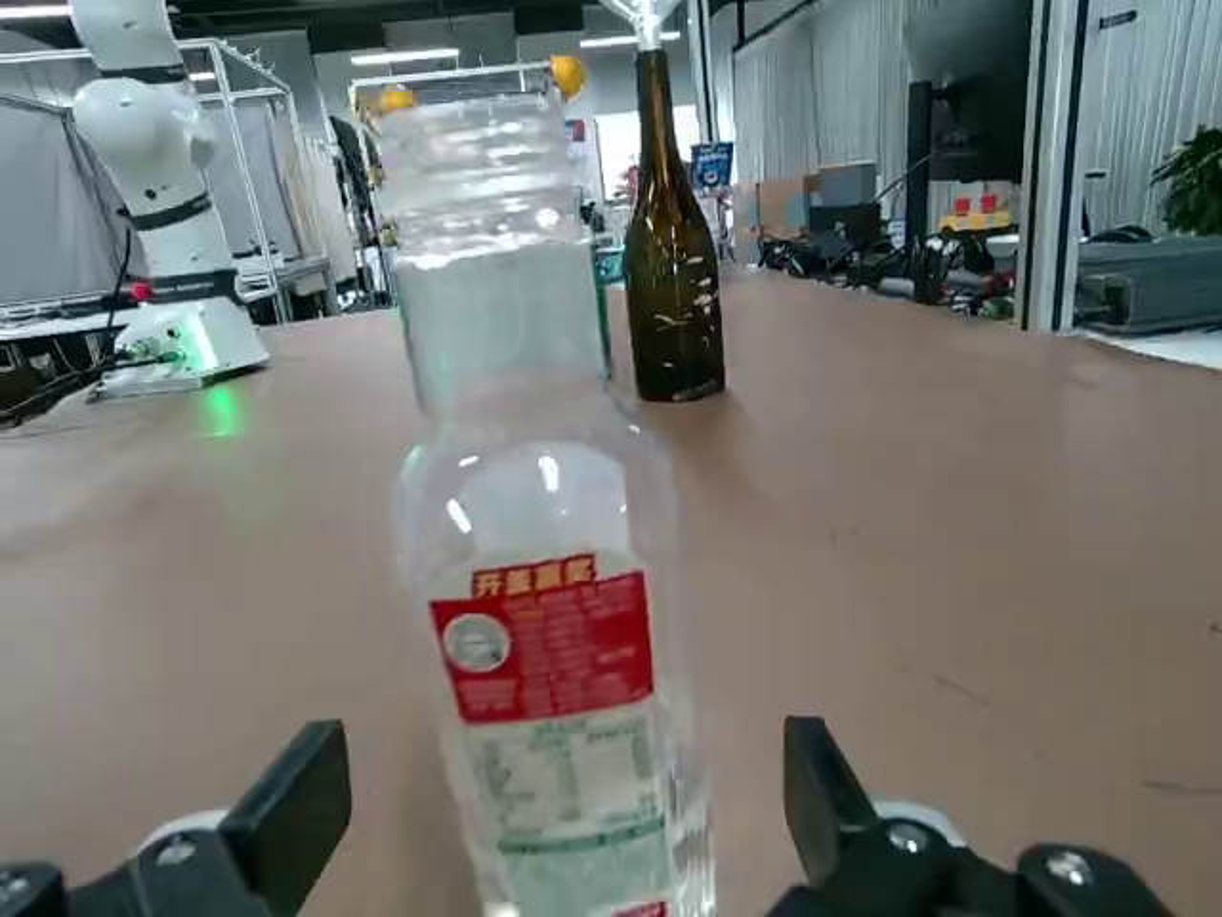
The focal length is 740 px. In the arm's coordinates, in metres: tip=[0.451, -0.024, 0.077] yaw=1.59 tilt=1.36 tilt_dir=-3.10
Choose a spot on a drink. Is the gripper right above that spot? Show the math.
Drink: at (545, 575)
Spot straight below the gripper: (572, 720)
Offset right in the image: about 0.001 m
Offset up in the image: about -0.008 m, ignoring height (the point only appears above the landing spot because of the viewpoint)
Image right, in the arm's axes = (cos(yaw), sin(yaw)) = (cos(1.59), sin(1.59)) = (-0.019, 1.000)
Image up, in the arm's axes = (-sin(yaw), cos(yaw)) = (-1.000, -0.019)
Move = offset right * image right + offset up * image up = 0.001 * (-0.019, 1.000) + (-0.008) * (-1.000, -0.019) = (0.008, 0.001) m
Goal = tip + move = (0.451, -0.024) + (0.008, 0.001) = (0.459, -0.023) m
Length of the move = sqrt(0.008^2 + 0.001^2) = 0.008 m
Lined up (within 0.02 m)? 0.008 < 0.02, so yes
